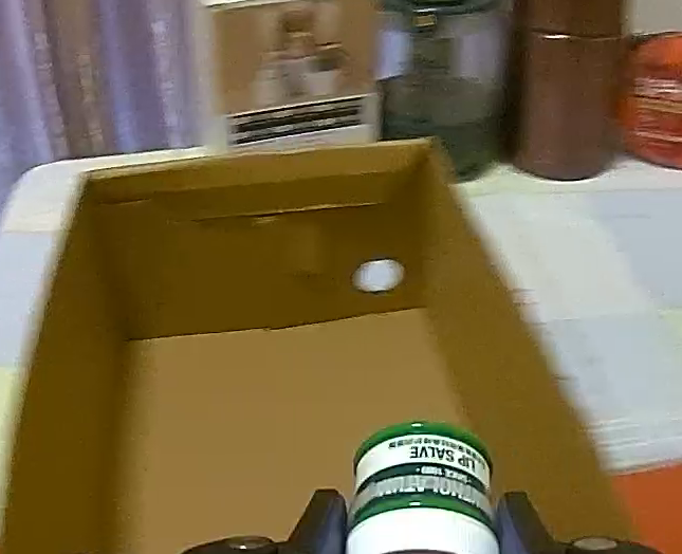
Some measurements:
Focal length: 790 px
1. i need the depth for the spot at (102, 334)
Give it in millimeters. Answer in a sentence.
The distance from the camera to the spot at (102, 334) is 459 millimeters.
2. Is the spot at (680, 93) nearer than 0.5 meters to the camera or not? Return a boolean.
False
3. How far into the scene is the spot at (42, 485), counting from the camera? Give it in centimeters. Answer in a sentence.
From where the picture was taken, the spot at (42, 485) is about 30.3 centimeters away.
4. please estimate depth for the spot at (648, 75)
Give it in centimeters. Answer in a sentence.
The camera is separated from the spot at (648, 75) by 69.5 centimeters.
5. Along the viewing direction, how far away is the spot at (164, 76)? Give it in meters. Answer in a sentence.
Seen from the camera, the spot at (164, 76) lies at a depth of 1.526 meters.
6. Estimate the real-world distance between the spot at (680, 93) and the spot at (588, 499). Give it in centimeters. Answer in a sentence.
The distance from the spot at (680, 93) to the spot at (588, 499) is 54.3 centimeters.
